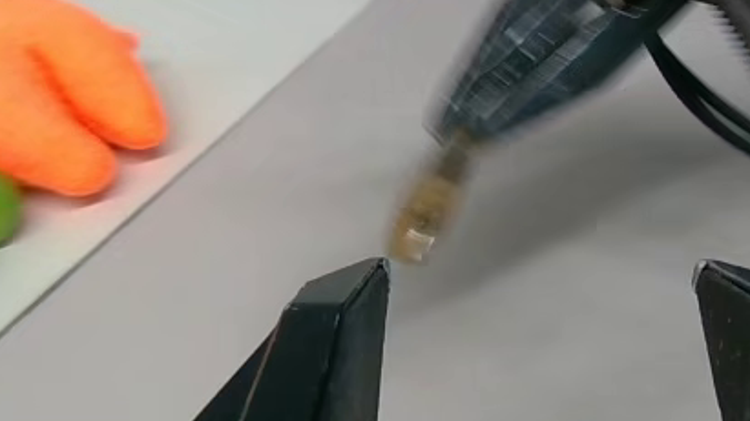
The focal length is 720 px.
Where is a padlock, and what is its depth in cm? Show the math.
Location: (426, 212)
Edge pixels: (398, 260), (466, 135)
Span in the image = √((466 − 398)² + (260 − 135)²) = 142 px
Actual span ≈ 3.2 cm
Distance = focal length × actual span / span in the image = 720 × 3.2 / 142 = 16.2 cm
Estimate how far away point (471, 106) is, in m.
0.158
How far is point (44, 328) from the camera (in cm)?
22.8
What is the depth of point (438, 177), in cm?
15.5
